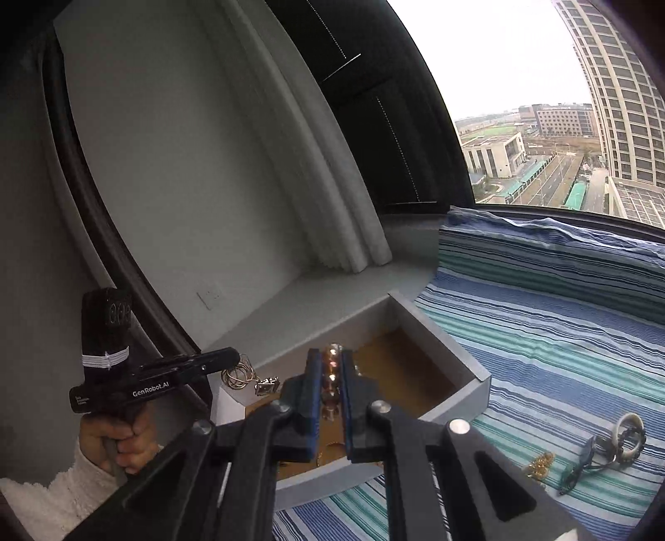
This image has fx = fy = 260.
spatial distance the surface at (x=346, y=496) to the surface at (x=125, y=279) (cm) = 88.4
spatial distance the surface at (x=311, y=375) to the surface at (x=505, y=425) (cm) = 39.3
spatial distance the surface at (x=541, y=222) to the surface at (x=378, y=365) (cm) = 51.5
